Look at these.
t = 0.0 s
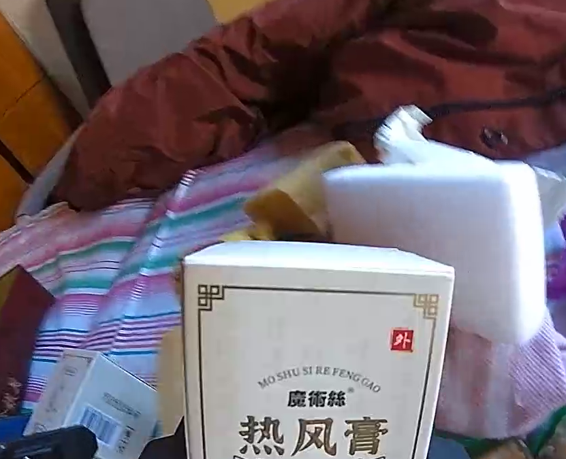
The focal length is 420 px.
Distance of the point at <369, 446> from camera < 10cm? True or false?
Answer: true
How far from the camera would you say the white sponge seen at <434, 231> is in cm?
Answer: 13.2cm
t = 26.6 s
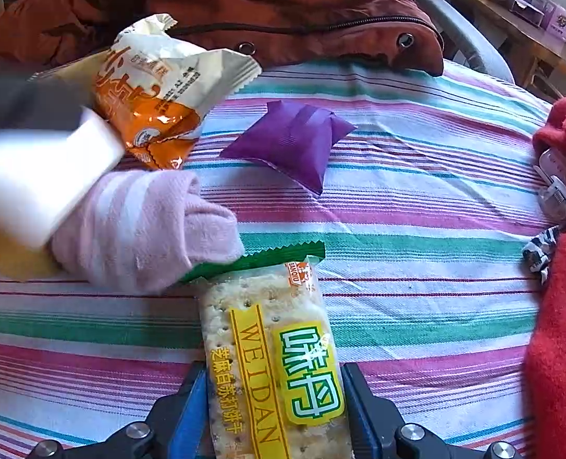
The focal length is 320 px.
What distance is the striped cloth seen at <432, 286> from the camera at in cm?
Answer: 14.1cm
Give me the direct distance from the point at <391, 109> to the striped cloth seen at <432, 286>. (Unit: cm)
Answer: 13.5cm
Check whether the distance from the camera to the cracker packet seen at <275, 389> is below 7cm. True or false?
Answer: false
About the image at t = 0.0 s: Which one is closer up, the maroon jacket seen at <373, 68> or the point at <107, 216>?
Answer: the maroon jacket seen at <373, 68>
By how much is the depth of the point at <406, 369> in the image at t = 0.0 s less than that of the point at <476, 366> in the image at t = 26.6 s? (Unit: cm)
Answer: 4.0cm
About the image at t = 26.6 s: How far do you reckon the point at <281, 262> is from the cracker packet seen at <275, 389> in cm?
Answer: 4.8cm
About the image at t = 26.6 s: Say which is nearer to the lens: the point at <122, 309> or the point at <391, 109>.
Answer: the point at <122, 309>
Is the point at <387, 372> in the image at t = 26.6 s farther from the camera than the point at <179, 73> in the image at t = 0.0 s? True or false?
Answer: false
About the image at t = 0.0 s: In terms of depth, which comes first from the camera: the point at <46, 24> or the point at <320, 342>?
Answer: the point at <320, 342>
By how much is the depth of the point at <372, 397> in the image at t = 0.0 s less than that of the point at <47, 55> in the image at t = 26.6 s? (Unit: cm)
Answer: 17.5cm
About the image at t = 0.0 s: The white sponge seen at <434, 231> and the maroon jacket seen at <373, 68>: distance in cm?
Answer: 19.3cm
